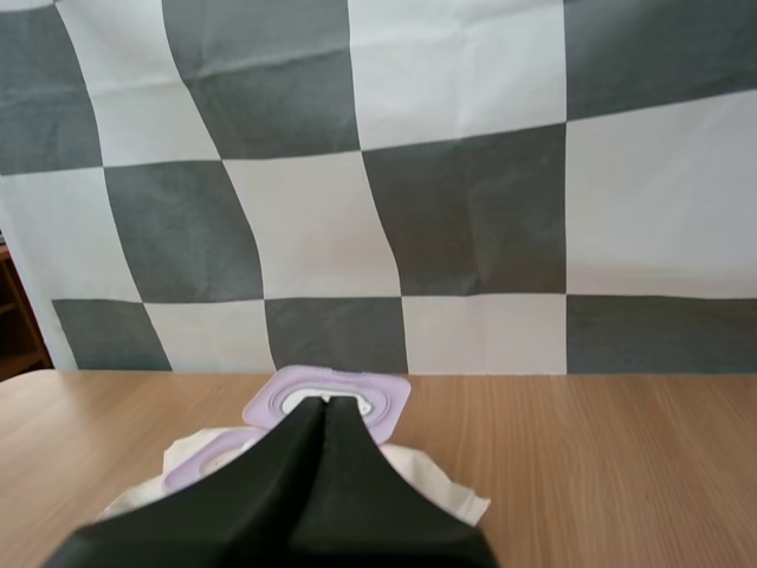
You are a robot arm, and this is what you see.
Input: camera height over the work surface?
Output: It's 247 mm up.
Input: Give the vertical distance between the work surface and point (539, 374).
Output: It's 0 mm up.
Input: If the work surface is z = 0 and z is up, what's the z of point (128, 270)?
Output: Its height is 130 mm.
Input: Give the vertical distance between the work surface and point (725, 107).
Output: It's 224 mm up.
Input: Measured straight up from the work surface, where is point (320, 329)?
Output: Its height is 49 mm.
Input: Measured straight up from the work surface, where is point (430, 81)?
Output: Its height is 270 mm.
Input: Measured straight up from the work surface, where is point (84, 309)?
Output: It's 82 mm up.
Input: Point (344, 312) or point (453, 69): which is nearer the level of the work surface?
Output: Point (344, 312) is lower.
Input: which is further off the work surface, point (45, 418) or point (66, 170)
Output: Point (66, 170) is higher.
